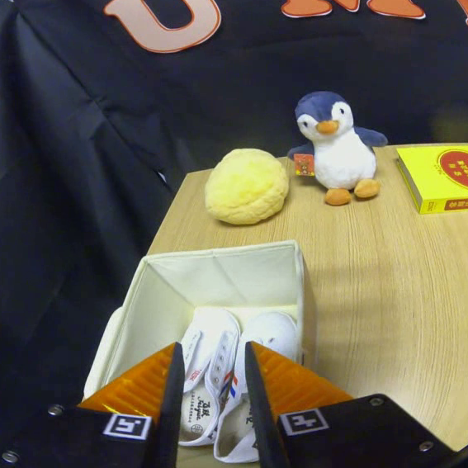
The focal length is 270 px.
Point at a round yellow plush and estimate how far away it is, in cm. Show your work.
Location: (245, 191)
Endpoints: (205, 186), (287, 186)
Size in pixels = 287 − 205 = 82 px
Real size ≈ 14.7 cm
Depth = focal length × real size / size in pixels = 270 × 14.7 / 82 = 48.4 cm
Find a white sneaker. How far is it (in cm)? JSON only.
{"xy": [271, 329], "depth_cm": 30.1}
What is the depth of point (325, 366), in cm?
28.2
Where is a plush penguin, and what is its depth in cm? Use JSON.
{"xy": [341, 148], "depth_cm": 40.1}
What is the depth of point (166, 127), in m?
0.816
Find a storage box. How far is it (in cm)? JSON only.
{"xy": [245, 280], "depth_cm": 30.7}
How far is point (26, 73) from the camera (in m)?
0.539
